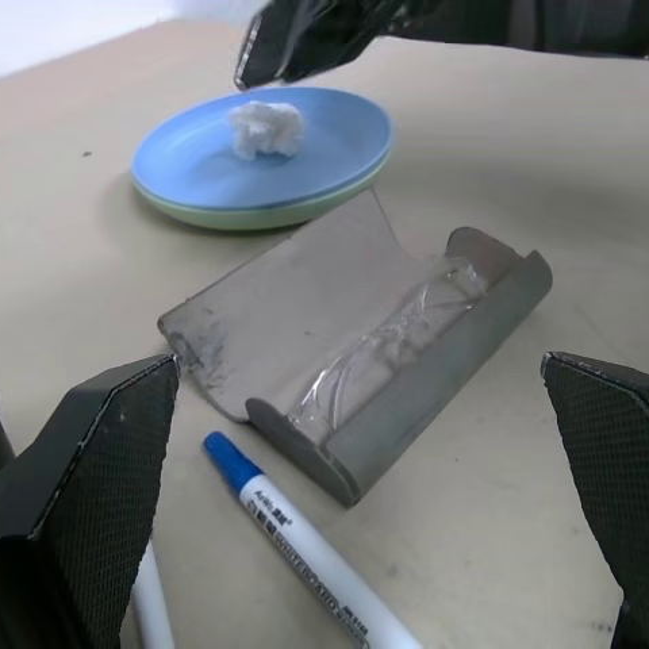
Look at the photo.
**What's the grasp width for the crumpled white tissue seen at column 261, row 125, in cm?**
The crumpled white tissue seen at column 261, row 125 is approximately 3.7 cm in width.

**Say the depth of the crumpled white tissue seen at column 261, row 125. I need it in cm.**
The crumpled white tissue seen at column 261, row 125 lies at roughly 39.3 cm from the camera.

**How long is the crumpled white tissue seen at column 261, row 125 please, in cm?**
The length of the crumpled white tissue seen at column 261, row 125 is about 5.3 cm.

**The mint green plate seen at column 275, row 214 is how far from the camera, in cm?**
The scene depth at the mint green plate seen at column 275, row 214 is 33.2 cm.

